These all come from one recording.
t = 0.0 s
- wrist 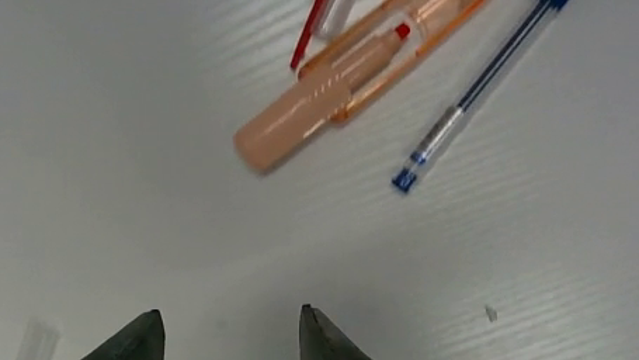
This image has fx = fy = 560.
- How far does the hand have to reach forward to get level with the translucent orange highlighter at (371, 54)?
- approx. 11.1 cm
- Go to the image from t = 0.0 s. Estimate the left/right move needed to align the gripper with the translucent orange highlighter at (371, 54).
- right 5.2 cm
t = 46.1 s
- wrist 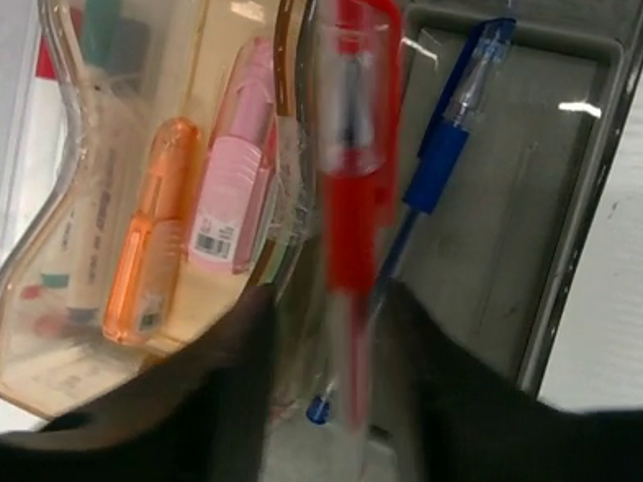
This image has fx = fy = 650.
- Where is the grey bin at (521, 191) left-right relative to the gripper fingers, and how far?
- right 5.8 cm
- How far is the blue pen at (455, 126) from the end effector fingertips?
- approx. 7.8 cm
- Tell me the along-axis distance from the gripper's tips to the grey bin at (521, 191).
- approx. 5.3 cm
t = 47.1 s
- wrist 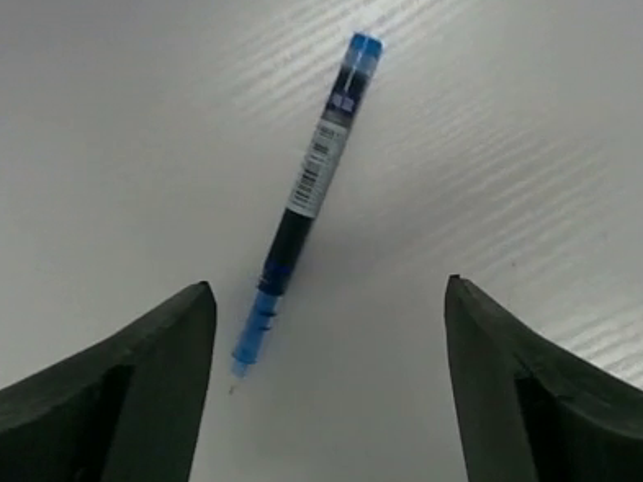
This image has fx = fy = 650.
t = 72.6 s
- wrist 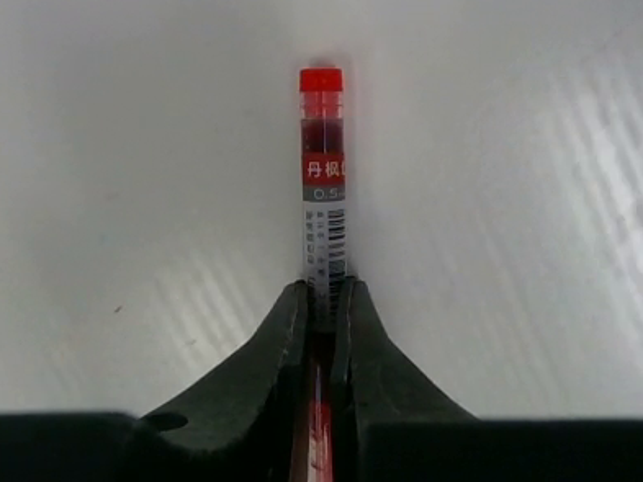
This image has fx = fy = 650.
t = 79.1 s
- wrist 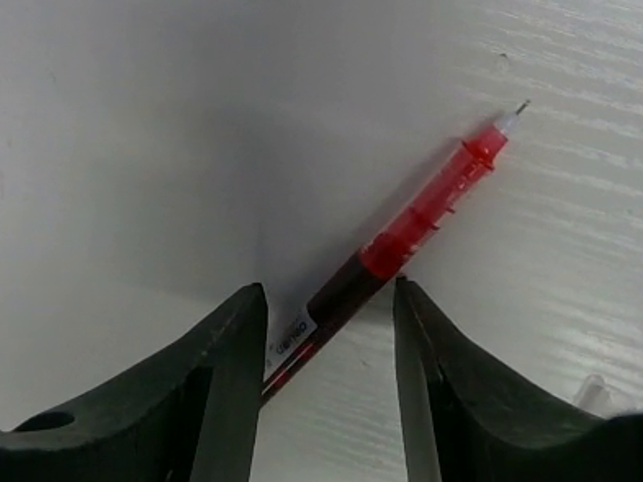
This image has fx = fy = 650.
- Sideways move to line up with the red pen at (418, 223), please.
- right 2.0 cm
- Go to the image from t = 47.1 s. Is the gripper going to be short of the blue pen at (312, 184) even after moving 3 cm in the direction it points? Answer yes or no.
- yes
